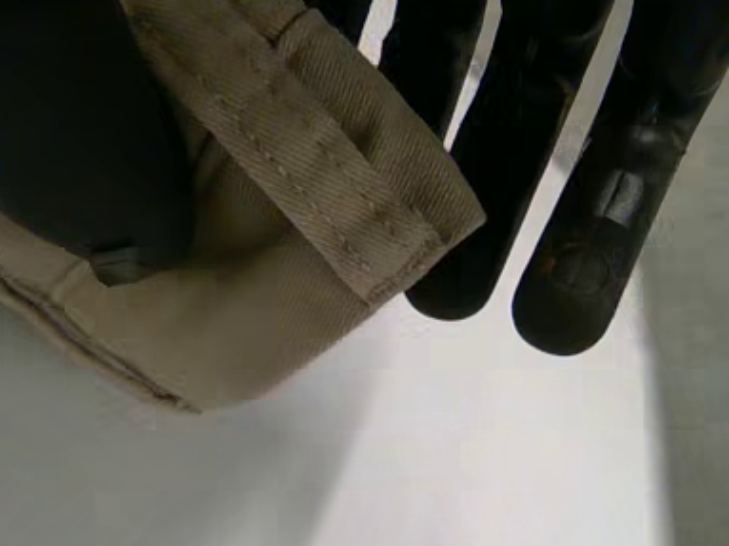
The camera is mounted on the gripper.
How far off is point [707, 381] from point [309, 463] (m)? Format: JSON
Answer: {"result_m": 0.594}
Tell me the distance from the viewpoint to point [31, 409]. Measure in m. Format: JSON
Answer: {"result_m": 0.165}
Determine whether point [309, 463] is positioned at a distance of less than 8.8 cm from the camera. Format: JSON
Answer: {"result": false}
